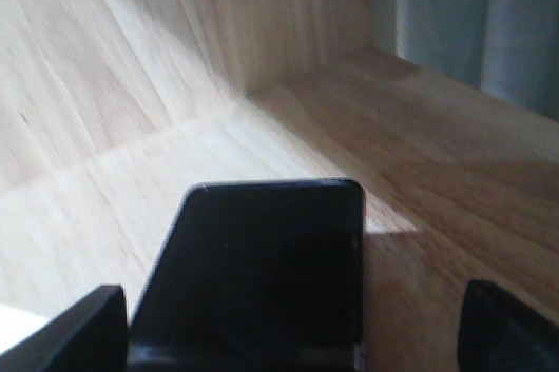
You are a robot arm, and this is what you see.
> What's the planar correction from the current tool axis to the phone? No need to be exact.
15mm left and 33mm down.
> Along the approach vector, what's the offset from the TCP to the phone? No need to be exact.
Estimated 22mm.
